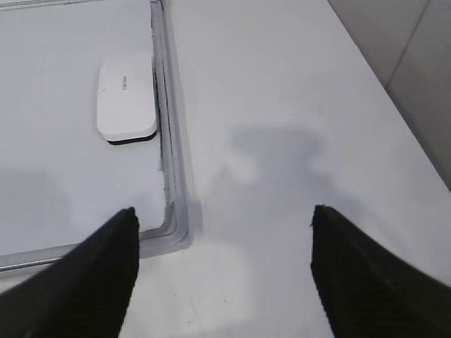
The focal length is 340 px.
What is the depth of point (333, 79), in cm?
42.9
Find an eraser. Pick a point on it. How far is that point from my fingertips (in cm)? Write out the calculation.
Where the fingertips would meet: pixel (223, 228), depth ≈ 12.1 cm
Eraser: pixel (127, 96), depth ≈ 38.5 cm
Forward = object depth - fingertip depth = 38.5 - 12.1 = 26.4 cm
Right of the fingertips ≈ -11.0 cm
Down from the fingertips ≈ -9.1 cm
Distance = √(forward² + right² + down²) = √(26.4² + (-11.0)² + (-9.1)²) = 30.0 cm
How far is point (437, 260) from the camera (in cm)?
29.7
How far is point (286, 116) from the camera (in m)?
0.394
